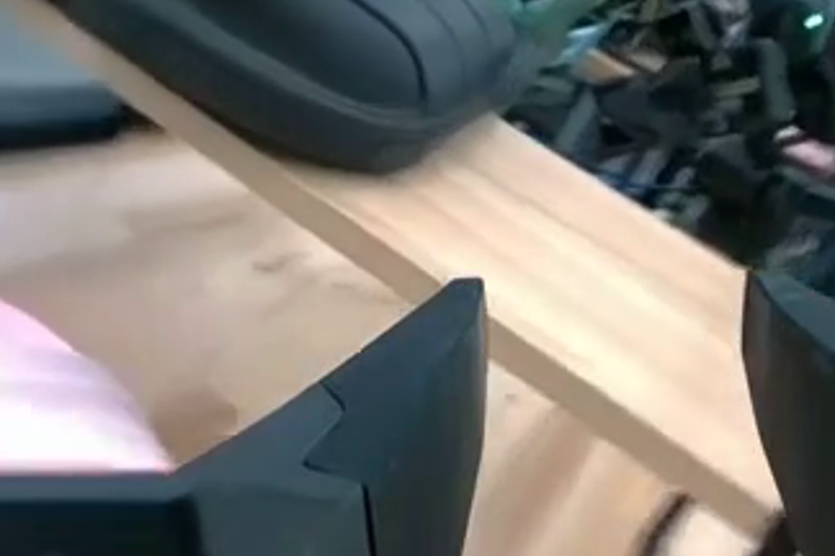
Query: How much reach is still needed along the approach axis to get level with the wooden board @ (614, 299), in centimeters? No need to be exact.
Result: 16
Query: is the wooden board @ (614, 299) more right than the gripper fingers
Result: yep
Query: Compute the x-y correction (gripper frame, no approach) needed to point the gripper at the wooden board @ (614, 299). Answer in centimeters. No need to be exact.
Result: right: 2 and down: 9
